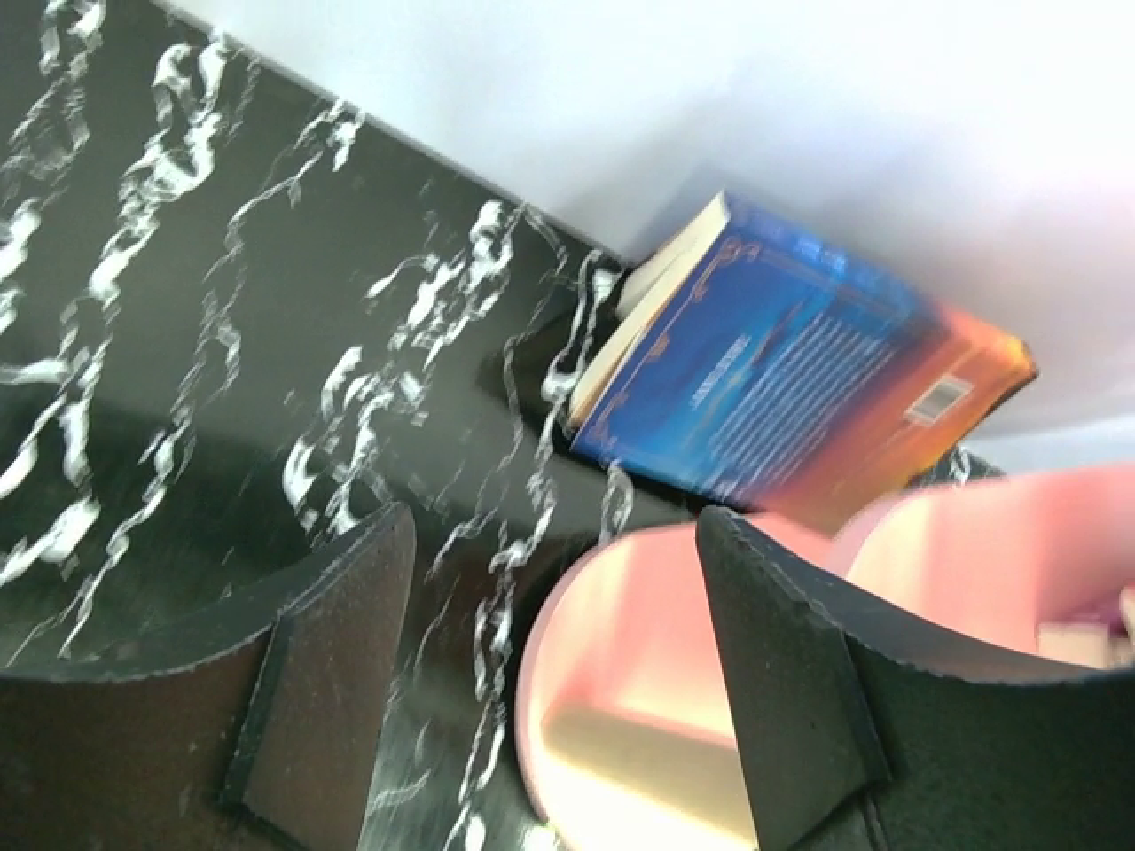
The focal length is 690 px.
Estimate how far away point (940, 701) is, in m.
0.06
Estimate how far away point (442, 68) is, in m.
0.33
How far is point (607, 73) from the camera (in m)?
0.31
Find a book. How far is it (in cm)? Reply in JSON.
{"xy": [774, 373], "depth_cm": 35.0}
